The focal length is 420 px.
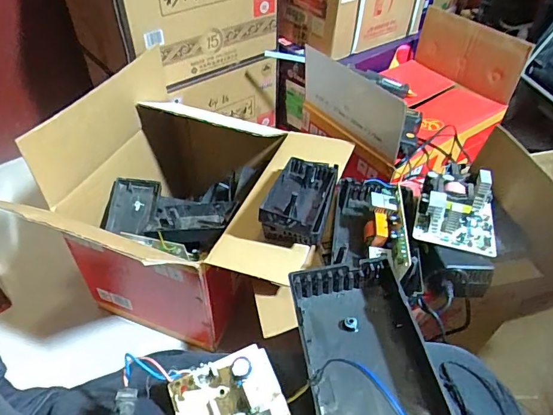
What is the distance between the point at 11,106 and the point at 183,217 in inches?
24.15

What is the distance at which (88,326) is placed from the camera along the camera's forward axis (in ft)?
2.899

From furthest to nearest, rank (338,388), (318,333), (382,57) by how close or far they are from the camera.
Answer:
(382,57), (318,333), (338,388)

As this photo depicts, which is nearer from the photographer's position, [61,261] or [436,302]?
[436,302]

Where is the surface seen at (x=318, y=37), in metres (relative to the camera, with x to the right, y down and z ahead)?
(0.102, -0.416, 1.036)

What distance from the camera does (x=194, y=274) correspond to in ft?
2.195

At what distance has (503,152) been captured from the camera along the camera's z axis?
69.1 cm

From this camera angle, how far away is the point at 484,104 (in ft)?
3.135

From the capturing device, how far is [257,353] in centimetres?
29.7

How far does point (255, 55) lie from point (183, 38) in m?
0.214

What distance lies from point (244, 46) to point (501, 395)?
91.4 centimetres

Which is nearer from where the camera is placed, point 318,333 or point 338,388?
point 338,388

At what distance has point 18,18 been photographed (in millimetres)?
1014

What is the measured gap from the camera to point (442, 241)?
0.593 metres

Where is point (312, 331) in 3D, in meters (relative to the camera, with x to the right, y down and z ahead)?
(0.027, 0.095, 0.323)

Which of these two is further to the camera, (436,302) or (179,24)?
(179,24)

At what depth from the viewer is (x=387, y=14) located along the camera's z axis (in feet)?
3.354

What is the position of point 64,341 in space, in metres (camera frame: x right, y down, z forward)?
(-0.429, 0.270, 0.857)

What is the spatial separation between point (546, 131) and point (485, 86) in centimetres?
38.8

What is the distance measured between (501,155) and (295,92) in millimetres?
583

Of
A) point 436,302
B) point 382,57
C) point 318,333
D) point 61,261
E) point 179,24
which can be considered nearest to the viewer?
point 318,333

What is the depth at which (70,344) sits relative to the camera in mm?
856

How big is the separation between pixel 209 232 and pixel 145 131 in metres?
0.310
